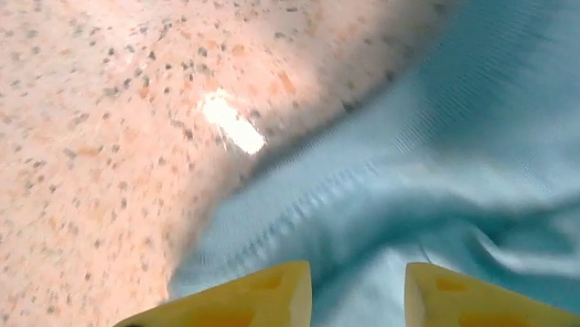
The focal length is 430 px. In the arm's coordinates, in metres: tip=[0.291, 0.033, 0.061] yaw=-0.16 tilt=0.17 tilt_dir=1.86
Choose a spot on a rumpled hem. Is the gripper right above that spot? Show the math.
Rumpled hem: at (330, 204)
Where the gripper would land: (369, 187)
Error right in the image: about -0.013 m
Error up in the image: about -0.008 m
Image right, in the arm's axes = (cos(yaw), sin(yaw)) = (cos(-0.16), sin(-0.16)) = (0.987, -0.159)
Image up, in the arm's axes = (-sin(yaw), cos(yaw)) = (0.159, 0.987)
Move = error right * image right + error up * image up = -0.013 * (0.987, -0.159) + (-0.008) * (0.159, 0.987) = (-0.014, -0.006) m
Goal = tip + move = (0.291, 0.033) + (-0.014, -0.006) = (0.277, 0.027) m
Length of the move = sqrt((-0.014)^2 + (-0.006)^2) = 0.015 m
Lined up (within 0.02 m)? 0.015 < 0.02, so yes
